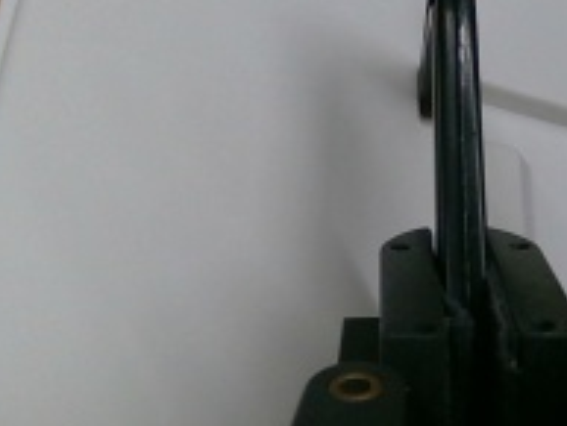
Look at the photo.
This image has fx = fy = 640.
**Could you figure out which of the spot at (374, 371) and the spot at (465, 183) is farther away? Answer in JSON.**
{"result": "spot at (465, 183)"}

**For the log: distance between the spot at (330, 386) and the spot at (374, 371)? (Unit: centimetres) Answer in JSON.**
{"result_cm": 0.6}

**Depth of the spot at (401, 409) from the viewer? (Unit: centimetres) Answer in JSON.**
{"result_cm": 6.5}

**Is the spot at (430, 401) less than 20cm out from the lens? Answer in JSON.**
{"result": true}

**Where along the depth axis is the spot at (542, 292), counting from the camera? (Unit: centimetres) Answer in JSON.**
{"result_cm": 8.2}

